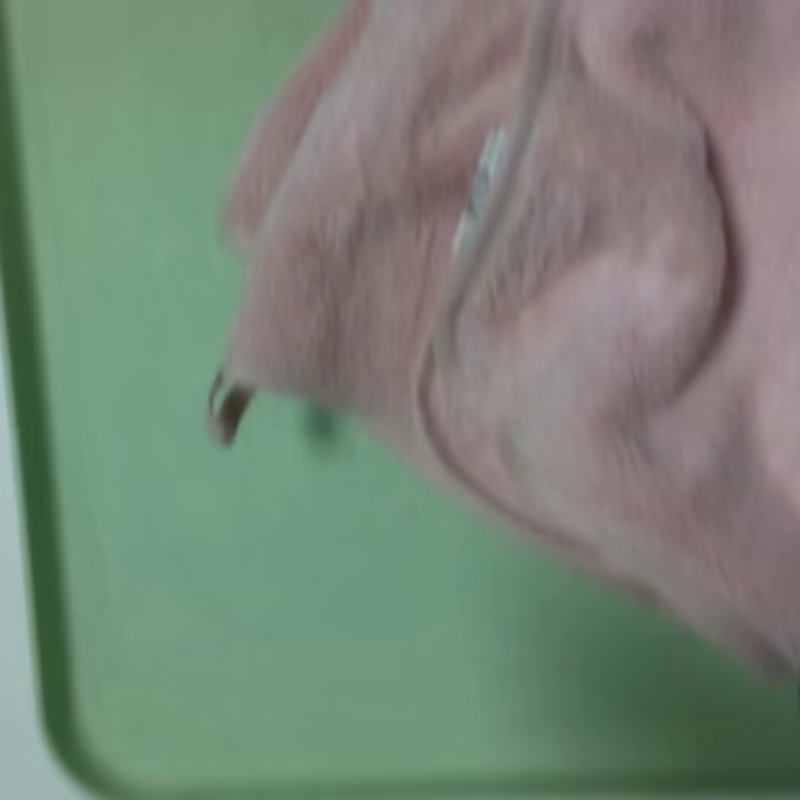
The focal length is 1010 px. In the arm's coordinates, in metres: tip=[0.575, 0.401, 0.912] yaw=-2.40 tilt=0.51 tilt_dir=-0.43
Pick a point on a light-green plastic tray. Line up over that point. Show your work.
Light-green plastic tray: pixel (275, 617)
Going straight down, the gripper lands at: (481, 542)
Error right in the picture ≈ -0.063 m
Error up in the picture ≈ -0.024 m
Picture right, in the arm's axes = (cos(yaw), sin(yaw)) = (cos(-2.40), sin(-2.40)) = (-0.737, -0.675)
Picture up, in the arm's axes = (-sin(yaw), cos(yaw)) = (0.675, -0.737)
Move = error right × picture right + error up × picture up = -0.063 × (-0.737, -0.675) + (-0.024) × (0.675, -0.737) = (0.030, 0.060) m
Target = tip + move = (0.575, 0.401) + (0.030, 0.060) = (0.605, 0.461) m
Length of the move = √(0.030² + 0.060²) = 0.067 m
Lined up to begin with (within 0.02 m)? 0.067 ≥ 0.02, so no
